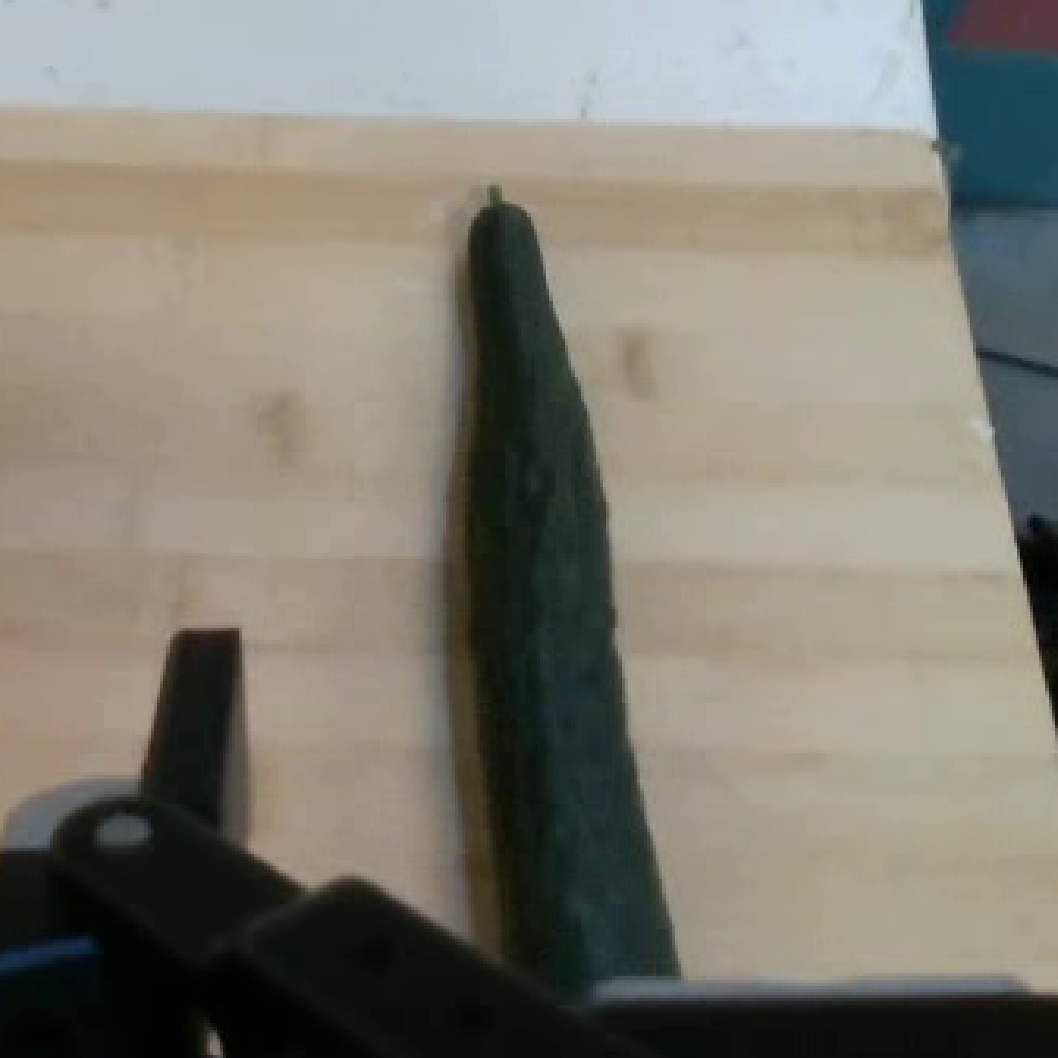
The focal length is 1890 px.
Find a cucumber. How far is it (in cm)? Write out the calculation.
Location: (572, 846)
Edges: (469, 607), (612, 585)
Size in the image = sqrt((612 - 469)**2 + (607 - 585)**2) = 145 px
True size ~ 3.5 cm
Depth = focal length * true size / size in the image = 1890 * 3.5 / 145 = 45.6 cm
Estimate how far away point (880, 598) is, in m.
0.48
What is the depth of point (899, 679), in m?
0.47
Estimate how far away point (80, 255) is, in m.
0.52
